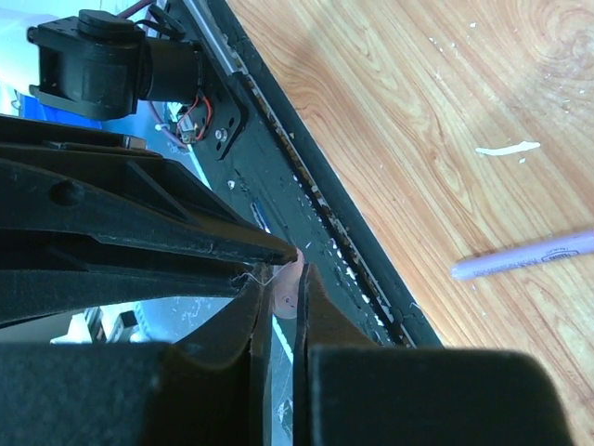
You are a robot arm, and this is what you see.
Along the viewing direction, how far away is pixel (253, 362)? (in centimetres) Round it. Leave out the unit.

7

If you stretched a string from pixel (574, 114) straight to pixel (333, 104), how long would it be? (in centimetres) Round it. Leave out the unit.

16

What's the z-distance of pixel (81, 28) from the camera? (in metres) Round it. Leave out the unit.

0.33

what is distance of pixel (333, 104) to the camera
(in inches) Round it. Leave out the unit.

12

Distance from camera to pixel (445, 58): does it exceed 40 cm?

no

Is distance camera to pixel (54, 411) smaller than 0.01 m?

no

